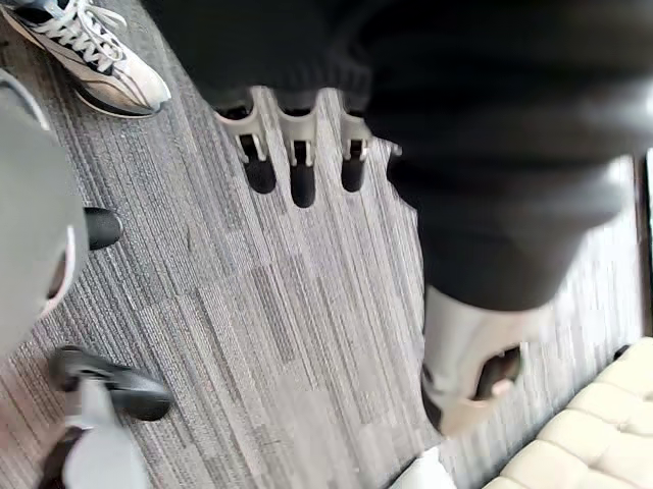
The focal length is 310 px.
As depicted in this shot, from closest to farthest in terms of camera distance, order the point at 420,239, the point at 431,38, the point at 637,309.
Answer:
1. the point at 431,38
2. the point at 420,239
3. the point at 637,309

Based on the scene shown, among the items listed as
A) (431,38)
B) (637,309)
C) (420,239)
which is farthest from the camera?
(637,309)

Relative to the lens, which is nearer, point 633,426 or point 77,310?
point 77,310

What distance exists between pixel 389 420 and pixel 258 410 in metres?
0.38

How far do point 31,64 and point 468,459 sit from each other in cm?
140.7

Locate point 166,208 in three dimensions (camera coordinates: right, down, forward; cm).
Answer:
(-29.5, -8.0, 54.1)

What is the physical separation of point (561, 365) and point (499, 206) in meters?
1.55

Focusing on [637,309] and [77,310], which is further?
[637,309]

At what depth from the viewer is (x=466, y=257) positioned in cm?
6.6

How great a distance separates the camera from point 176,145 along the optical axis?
541 millimetres

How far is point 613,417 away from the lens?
110.0 cm

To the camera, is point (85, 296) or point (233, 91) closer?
point (233, 91)

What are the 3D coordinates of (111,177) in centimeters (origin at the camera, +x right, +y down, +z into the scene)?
(-36.1, -12.4, 50.0)

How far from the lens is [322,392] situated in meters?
0.73

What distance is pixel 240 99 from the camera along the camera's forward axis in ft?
0.34

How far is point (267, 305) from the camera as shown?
64.9 cm

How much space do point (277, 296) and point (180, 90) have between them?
422 millimetres

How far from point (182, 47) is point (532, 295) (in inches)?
3.76

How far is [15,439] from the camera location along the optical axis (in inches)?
18.07

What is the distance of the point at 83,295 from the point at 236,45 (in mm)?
584

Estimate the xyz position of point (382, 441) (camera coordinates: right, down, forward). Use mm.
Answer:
(128, 510, 838)

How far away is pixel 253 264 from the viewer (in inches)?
24.64

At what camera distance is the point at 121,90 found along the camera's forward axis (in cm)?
46.1
